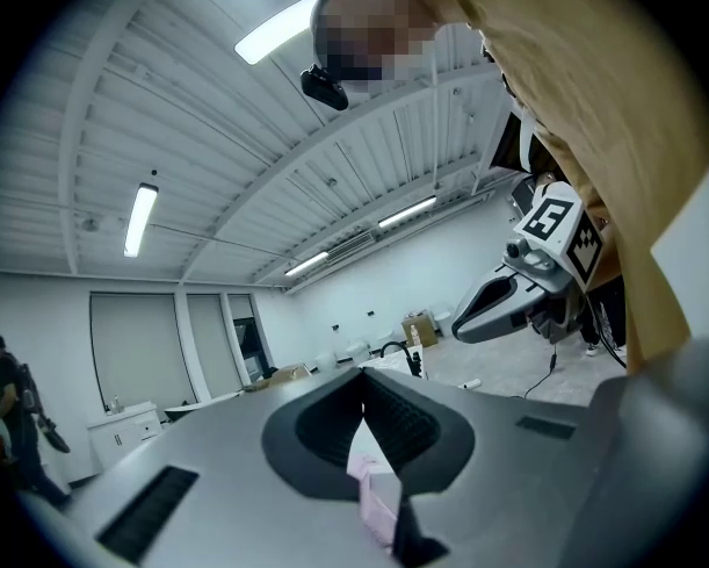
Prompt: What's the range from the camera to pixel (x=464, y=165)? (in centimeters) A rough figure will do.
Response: Roughly 241 centimetres

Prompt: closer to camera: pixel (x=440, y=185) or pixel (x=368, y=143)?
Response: Pixel (x=368, y=143)

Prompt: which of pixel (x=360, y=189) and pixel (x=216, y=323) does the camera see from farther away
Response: Pixel (x=216, y=323)

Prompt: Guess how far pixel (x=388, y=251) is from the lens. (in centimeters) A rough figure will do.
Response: Roughly 447 centimetres

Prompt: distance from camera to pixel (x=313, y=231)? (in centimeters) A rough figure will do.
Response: Roughly 330 centimetres

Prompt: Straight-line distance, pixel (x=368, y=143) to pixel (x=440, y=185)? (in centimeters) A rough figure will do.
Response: Roughly 146 centimetres

